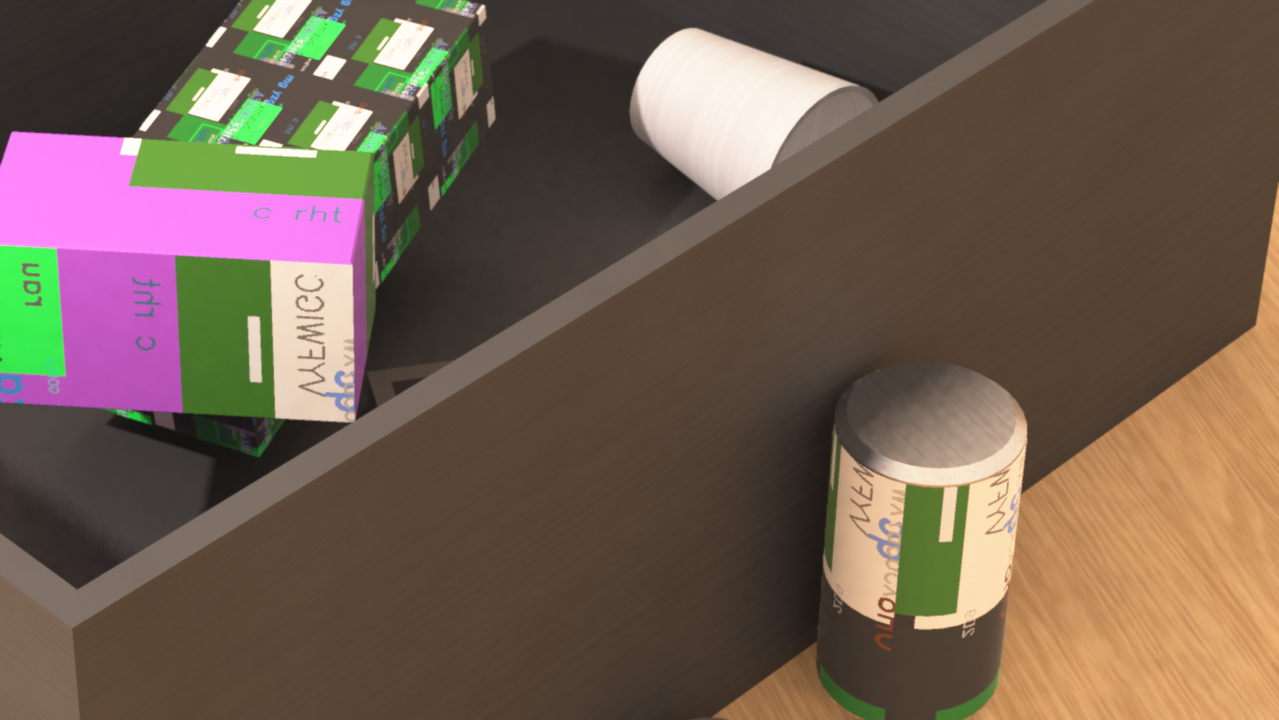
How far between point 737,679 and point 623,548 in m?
0.118

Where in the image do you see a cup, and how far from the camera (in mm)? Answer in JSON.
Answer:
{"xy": [734, 108], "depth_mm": 1568}

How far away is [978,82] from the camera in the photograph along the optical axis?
52.03 inches

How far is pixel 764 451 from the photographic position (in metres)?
1.327

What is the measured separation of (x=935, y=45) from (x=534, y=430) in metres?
0.454

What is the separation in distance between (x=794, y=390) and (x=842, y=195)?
0.075 m

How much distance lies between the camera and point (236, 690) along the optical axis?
1.161 m

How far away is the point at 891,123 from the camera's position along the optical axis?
129.2 cm

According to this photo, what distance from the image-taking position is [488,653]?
1.256m

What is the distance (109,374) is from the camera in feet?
4.432

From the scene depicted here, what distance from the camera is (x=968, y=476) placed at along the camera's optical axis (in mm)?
1307

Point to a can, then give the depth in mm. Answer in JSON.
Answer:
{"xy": [919, 542], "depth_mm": 1321}

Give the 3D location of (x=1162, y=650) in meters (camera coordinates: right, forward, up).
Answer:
(0.191, 1.419, -0.106)

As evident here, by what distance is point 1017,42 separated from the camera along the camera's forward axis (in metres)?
1.332

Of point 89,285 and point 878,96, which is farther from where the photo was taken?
point 878,96

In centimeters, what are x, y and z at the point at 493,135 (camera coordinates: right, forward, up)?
(-6.2, 165.7, 9.5)

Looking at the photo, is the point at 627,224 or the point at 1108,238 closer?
the point at 1108,238

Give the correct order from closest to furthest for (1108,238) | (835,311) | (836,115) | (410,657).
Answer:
(410,657) → (835,311) → (1108,238) → (836,115)

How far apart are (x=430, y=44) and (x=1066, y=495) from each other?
300 mm
